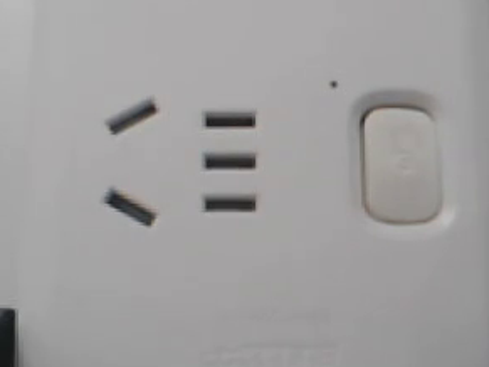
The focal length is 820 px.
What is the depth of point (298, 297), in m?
0.108
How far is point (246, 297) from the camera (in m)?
0.108
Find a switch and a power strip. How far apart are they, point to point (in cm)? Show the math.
Switch: at (402, 164), depth ~ 11.4 cm
Power strip: at (271, 315), depth ~ 10.7 cm
Gap across the image ~ 2.7 cm
Depth gap = 11.4 - 10.7 = 0.7 cm
Total distance = sqrt(gap across the image**2 + depth gap**2) = sqrt(2.7**2 + 0.7**2) = 2.8 cm
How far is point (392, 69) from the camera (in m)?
0.117
